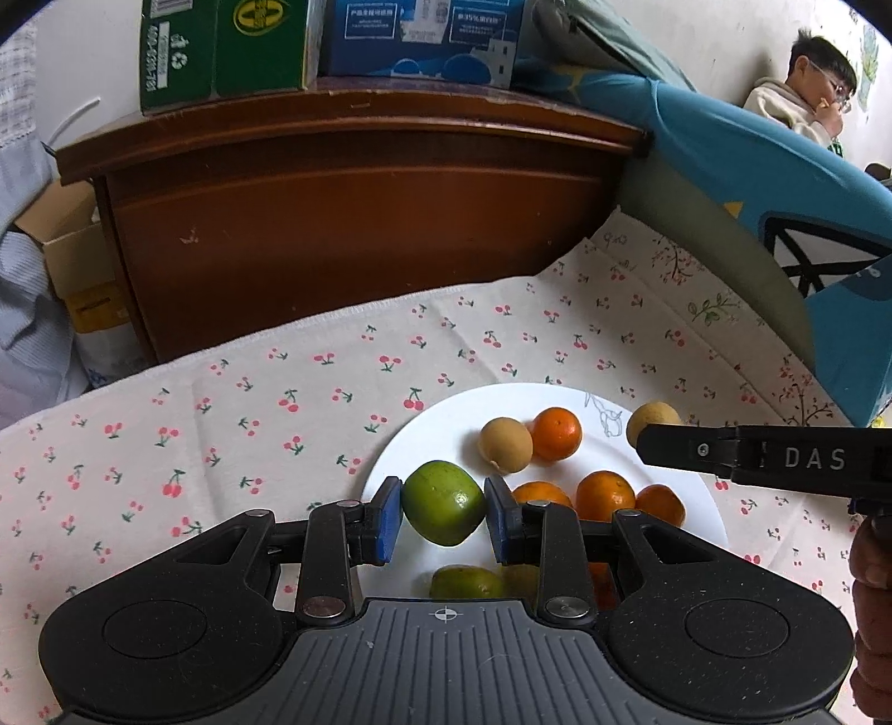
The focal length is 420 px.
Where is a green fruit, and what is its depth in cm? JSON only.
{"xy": [444, 502], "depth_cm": 13.5}
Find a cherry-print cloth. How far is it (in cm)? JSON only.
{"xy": [223, 401], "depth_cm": 23.3}
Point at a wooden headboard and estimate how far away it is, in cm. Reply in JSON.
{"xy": [345, 223], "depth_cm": 29.5}
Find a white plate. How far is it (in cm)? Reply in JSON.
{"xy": [423, 441], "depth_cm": 22.2}
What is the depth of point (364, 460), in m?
0.222
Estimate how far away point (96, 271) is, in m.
0.313
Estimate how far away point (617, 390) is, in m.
0.294
